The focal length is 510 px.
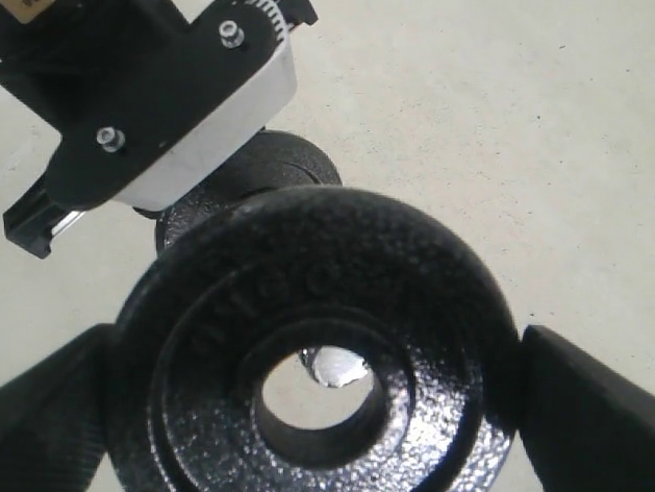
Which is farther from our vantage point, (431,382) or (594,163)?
(594,163)

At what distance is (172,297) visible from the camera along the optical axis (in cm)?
8.8

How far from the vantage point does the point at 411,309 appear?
0.301 ft

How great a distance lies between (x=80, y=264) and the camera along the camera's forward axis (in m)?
0.40

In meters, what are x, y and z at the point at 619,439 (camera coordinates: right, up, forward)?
(0.042, -0.028, 0.076)

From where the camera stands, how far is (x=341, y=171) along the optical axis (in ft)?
1.31

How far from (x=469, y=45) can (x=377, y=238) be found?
40.2cm

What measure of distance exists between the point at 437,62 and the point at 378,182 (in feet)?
0.42

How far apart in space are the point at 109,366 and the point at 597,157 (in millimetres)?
375

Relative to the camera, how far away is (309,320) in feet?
0.30

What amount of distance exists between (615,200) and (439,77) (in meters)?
0.17

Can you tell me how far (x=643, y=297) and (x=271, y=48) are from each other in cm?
29.7

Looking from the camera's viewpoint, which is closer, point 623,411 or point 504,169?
point 623,411

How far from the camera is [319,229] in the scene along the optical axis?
0.290ft

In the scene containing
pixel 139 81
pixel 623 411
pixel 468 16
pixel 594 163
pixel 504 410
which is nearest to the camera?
pixel 623 411

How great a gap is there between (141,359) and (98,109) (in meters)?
0.09

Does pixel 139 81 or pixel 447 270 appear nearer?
pixel 447 270

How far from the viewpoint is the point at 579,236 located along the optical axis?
352mm

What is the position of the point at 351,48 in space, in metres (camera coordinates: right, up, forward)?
(0.021, 0.177, 0.454)

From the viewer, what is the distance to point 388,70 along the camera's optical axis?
438 millimetres

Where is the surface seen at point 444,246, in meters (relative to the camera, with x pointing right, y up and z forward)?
(0.021, 0.000, 0.091)

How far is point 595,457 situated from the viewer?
81 mm

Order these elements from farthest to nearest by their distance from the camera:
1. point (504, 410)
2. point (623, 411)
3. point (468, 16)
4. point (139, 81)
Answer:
point (468, 16) > point (139, 81) > point (504, 410) > point (623, 411)
